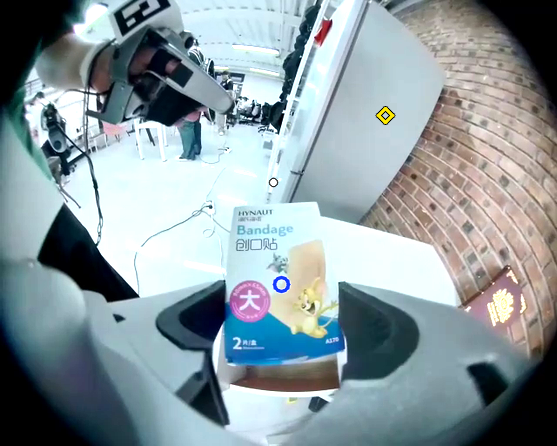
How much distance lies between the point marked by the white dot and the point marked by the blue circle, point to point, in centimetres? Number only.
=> 111.5
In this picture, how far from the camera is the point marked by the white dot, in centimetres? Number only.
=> 113.5
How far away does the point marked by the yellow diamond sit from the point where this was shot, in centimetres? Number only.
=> 35.6
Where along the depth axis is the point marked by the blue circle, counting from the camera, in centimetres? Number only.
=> 8.3
